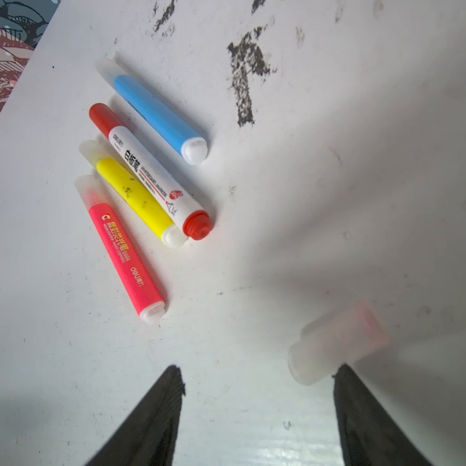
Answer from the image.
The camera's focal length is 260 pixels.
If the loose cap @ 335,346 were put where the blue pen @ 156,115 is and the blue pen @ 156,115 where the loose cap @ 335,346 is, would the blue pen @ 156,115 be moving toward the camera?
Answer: yes
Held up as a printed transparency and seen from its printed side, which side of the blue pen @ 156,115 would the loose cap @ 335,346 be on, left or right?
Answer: right
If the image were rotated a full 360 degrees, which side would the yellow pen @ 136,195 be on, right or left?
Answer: left
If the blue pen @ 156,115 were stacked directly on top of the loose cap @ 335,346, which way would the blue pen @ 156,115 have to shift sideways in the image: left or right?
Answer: right
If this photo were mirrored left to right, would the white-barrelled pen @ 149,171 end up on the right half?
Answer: yes
